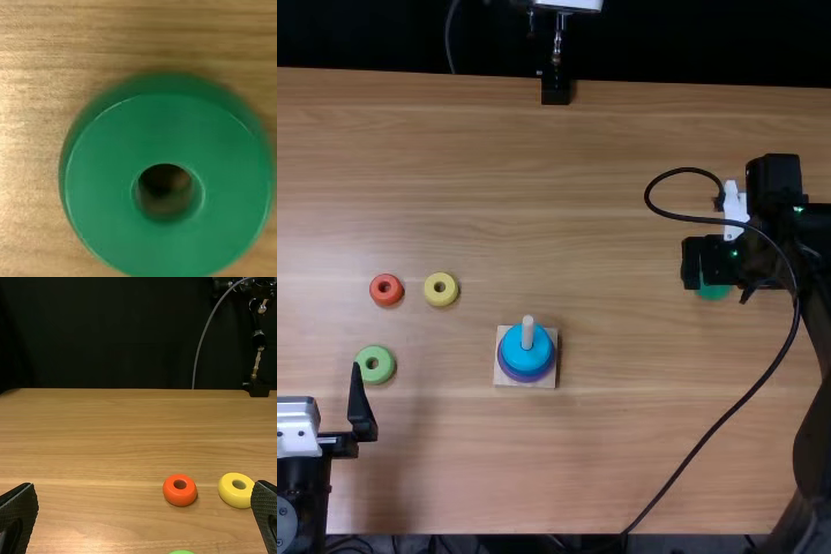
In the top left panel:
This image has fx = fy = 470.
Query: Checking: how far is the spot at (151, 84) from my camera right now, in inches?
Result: Somewhere near 4.8 in.
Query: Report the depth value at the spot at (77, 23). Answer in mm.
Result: It's roughly 130 mm from the lens.
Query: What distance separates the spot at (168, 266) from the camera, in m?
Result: The spot at (168, 266) sits about 0.129 m away.
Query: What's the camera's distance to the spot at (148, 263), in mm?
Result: Estimated at 129 mm.
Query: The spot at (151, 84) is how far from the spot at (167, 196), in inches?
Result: ~1.3 in
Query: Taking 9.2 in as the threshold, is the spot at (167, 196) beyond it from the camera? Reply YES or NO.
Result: NO
